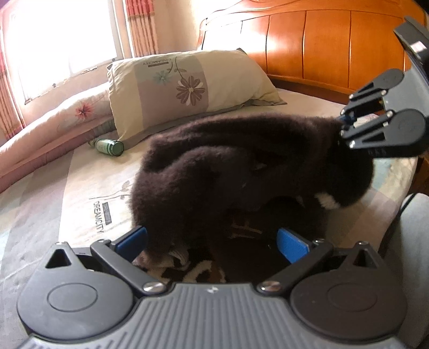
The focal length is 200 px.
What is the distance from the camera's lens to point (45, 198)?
1.400 feet

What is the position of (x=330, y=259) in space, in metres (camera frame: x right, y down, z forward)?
(0.058, 0.038, 0.082)

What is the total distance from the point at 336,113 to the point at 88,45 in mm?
2396

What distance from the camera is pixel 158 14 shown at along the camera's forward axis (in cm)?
164.3

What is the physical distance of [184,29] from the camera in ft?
5.512

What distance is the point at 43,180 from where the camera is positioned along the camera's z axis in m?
0.517

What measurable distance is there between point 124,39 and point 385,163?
7.952ft

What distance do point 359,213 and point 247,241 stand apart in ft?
0.742

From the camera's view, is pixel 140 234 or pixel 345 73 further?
pixel 345 73

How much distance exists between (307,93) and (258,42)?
1.599 ft

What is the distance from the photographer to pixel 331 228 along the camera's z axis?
0.253m

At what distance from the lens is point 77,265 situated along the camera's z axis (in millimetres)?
64

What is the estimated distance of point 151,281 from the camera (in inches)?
2.59

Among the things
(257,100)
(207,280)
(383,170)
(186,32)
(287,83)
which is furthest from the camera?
(186,32)

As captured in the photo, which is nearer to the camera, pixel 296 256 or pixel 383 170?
pixel 296 256

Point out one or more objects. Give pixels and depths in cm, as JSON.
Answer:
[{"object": "small green bottle", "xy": [110, 146], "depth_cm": 52.6}, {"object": "fuzzy dark brown garment", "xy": [241, 166], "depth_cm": 15.6}, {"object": "floral pillow", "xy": [187, 86], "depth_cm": 61.6}, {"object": "striped bed sheet", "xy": [67, 188], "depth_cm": 44.7}, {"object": "orange wooden headboard", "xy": [322, 45], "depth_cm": 70.5}]

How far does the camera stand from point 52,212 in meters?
0.371

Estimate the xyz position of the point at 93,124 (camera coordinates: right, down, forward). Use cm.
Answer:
(-47.4, -22.8, 67.2)
